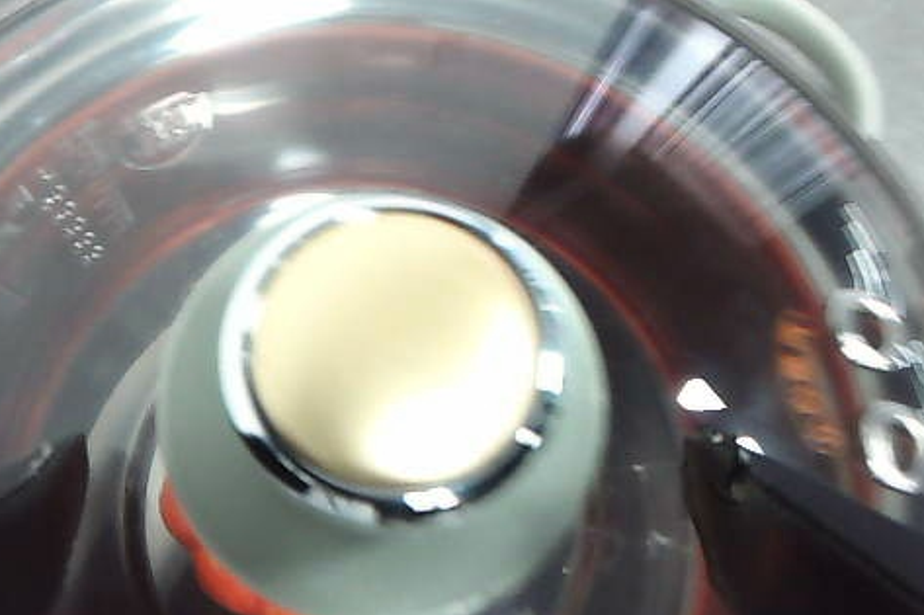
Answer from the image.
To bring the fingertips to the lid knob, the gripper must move 1 millimeter to the right, 15 millimeters up and 9 millimeters back.
